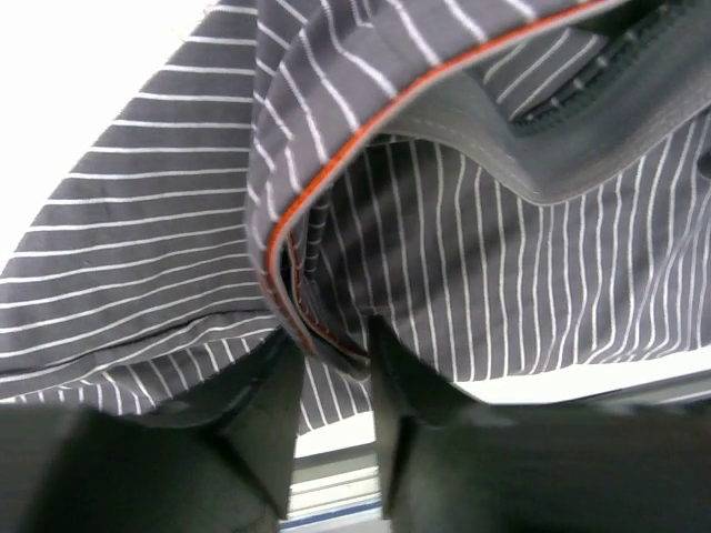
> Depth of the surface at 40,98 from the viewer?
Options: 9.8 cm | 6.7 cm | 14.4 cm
9.8 cm
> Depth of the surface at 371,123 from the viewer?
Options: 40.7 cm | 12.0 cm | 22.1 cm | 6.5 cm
6.5 cm
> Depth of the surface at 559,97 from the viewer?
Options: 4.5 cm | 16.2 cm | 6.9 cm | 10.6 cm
10.6 cm
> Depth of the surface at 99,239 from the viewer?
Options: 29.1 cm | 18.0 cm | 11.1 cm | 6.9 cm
11.1 cm
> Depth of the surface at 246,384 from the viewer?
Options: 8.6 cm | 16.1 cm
8.6 cm
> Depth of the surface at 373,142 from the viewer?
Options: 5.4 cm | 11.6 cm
11.6 cm
